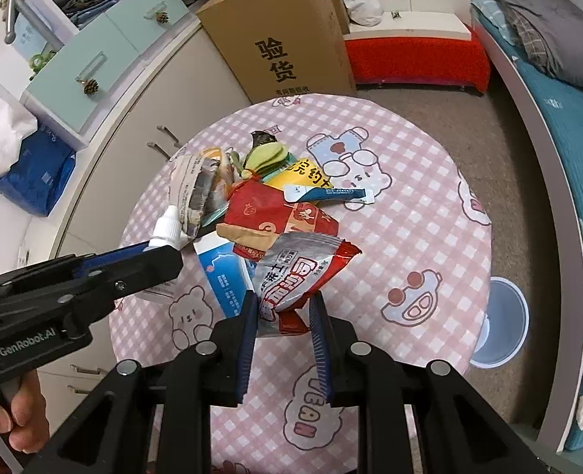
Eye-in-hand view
**Can you measure the point at [137, 31] to the crumpled silver-and-red snack wrapper seen at [299, 273]? Report lengths in mm. No need to be exact. Return JSON.**
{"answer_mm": 1020}

**Quick one: depth of the white bin seen at [499, 324]? Report lengths in mm. No need to be exact. Return JSON.**
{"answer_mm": 623}

**Quick one: depth of the point at [304, 130]? Report lengths in mm. No need to be exact. Return JSON.**
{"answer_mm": 370}

**Please tell me the depth of the crumpled silver-and-red snack wrapper seen at [299, 273] as seen from the camera. Report lengths in mm. No need to be exact. Return JSON.**
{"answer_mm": 119}

**What's the camera depth reading for the point at [137, 31]? Report lengths in mm. No need to be exact. Return JSON.**
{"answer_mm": 589}

**Which is farther from the spot the photo was taken from, the point at [200, 387] or the point at [117, 139]? Return JSON.**
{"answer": "point at [117, 139]"}

**nearer the camera? the point at [377, 19] or the point at [321, 108]
Return JSON.**
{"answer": "point at [321, 108]"}

**How far away from the viewer does the point at [503, 189] sit? Report lengths in mm. No need to be exact. Return JSON.**
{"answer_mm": 857}

